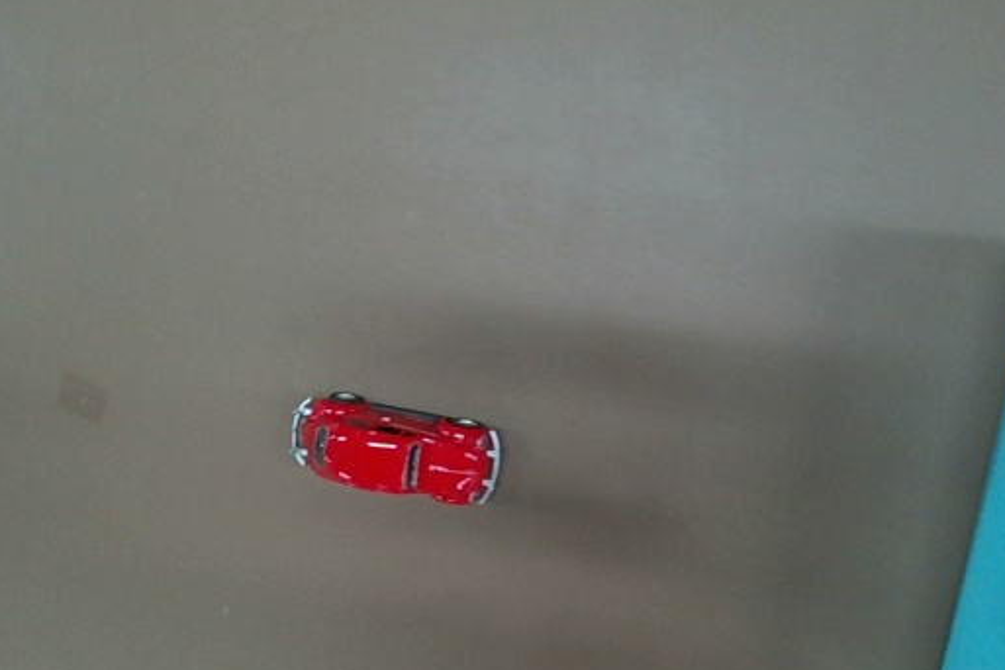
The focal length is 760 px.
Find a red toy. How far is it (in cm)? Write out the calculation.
Pixel: (367, 445)
Edges: (293, 427), (498, 471)
Span in the image = √((498 - 293)² + (471 - 427)²) = 210 px
True span ≈ 11.7 cm
Depth = focal length · true span / span in the image = 760 · 11.7 / 210 = 42.3 cm
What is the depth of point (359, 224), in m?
0.403
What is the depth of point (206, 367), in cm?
43.1
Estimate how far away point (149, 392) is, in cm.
43.7
